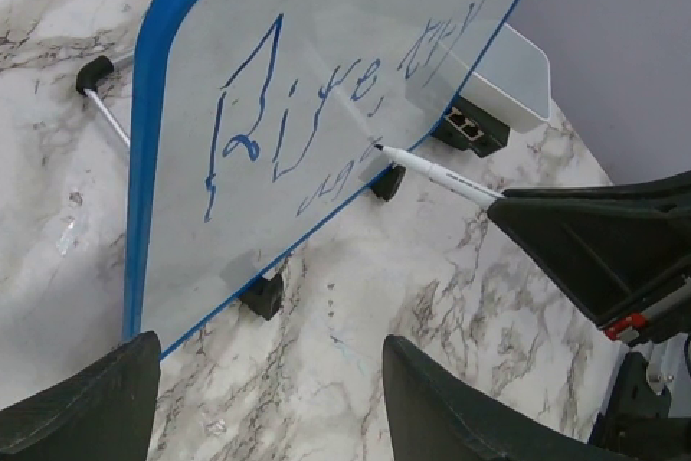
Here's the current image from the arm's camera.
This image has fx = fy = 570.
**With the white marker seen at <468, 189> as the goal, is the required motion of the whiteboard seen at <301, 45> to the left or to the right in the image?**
Right

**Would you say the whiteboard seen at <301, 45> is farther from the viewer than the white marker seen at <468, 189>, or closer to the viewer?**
Closer

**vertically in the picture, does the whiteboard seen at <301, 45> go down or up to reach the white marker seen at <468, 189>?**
Down

